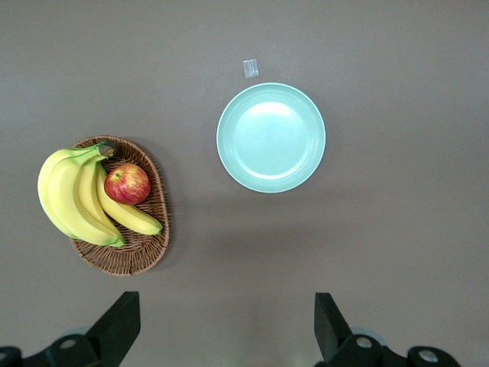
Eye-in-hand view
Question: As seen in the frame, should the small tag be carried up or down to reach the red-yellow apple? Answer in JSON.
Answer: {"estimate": "down"}

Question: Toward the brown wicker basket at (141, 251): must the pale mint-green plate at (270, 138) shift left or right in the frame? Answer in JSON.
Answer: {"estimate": "left"}

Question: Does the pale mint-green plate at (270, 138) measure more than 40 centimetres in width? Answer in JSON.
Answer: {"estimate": false}

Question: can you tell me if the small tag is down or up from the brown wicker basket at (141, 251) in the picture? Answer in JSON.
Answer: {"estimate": "up"}

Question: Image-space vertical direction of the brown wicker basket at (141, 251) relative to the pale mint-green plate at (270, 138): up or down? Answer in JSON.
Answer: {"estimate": "down"}

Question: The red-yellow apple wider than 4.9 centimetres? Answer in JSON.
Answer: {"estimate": true}

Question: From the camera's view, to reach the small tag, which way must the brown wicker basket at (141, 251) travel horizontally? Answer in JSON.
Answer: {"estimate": "right"}

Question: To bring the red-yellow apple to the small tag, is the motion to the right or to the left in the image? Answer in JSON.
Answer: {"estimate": "right"}

